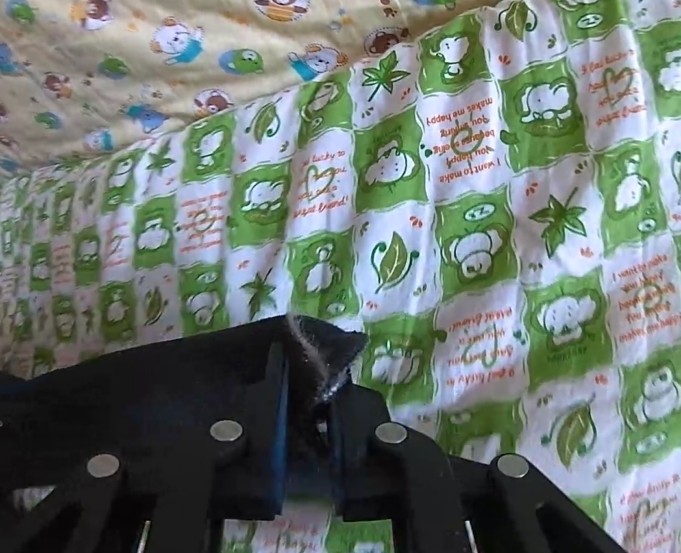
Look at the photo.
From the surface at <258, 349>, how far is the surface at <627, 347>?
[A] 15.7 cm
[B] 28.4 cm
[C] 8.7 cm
[A]
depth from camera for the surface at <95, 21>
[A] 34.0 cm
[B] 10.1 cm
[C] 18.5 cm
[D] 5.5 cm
[C]
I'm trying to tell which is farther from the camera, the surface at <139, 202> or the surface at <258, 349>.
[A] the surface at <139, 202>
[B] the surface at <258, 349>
[A]
